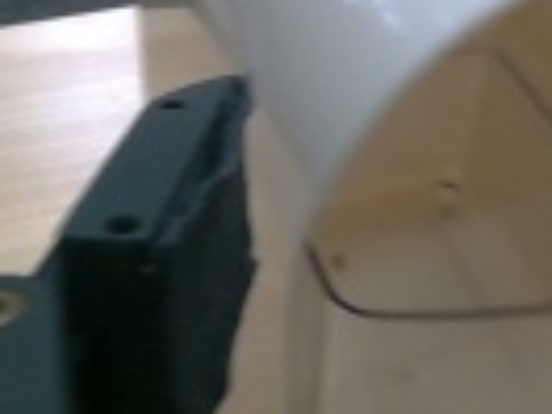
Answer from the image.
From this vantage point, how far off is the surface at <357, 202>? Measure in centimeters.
36

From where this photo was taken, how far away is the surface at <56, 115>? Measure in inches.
16

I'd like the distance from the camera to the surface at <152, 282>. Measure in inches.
3

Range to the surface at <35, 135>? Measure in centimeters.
40

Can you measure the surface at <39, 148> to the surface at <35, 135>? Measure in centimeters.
1

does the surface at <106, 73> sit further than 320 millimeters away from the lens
Yes.

